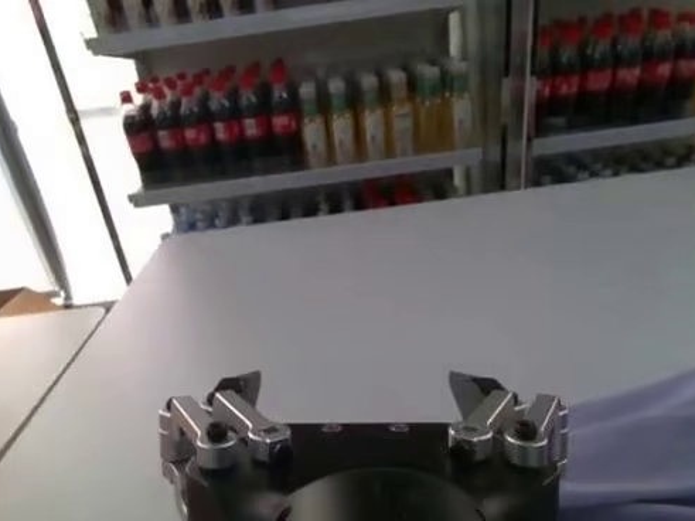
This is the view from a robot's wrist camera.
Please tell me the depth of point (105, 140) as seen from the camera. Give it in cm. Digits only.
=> 163
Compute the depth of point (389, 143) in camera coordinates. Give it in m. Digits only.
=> 1.17
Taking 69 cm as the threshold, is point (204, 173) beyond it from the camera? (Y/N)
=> Y
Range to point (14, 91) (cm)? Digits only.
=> 161
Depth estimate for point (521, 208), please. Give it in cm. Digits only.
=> 63
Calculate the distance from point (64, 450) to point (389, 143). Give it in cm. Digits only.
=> 99
